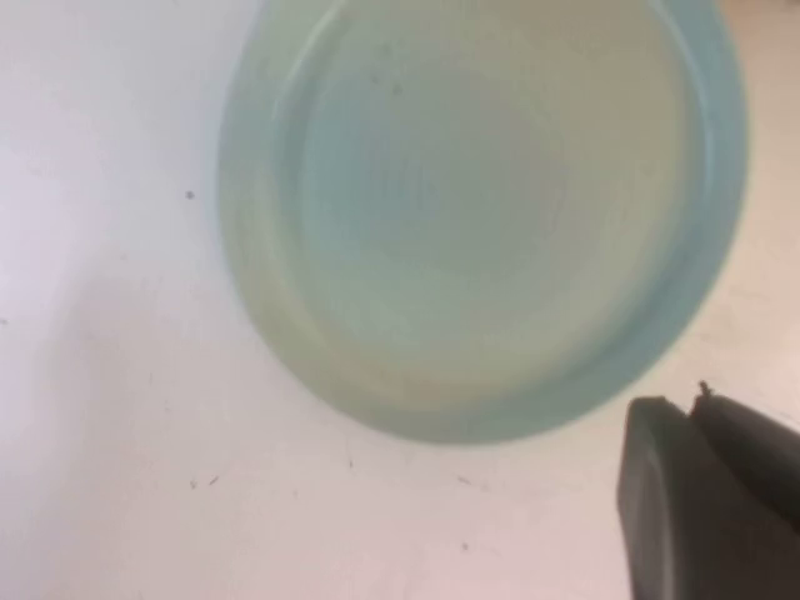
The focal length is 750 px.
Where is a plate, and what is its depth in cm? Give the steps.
Position in the image: (481, 213)
Endpoints: (221, 221), (735, 221)
Apparent size = 735 − 221 = 514 px
Actual size ≈ 20.3 cm
Depth = focal length × actual size / apparent size = 750 × 20.3 / 514 = 29.6 cm
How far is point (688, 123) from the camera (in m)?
0.25
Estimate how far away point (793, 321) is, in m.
0.23
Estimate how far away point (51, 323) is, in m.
0.38
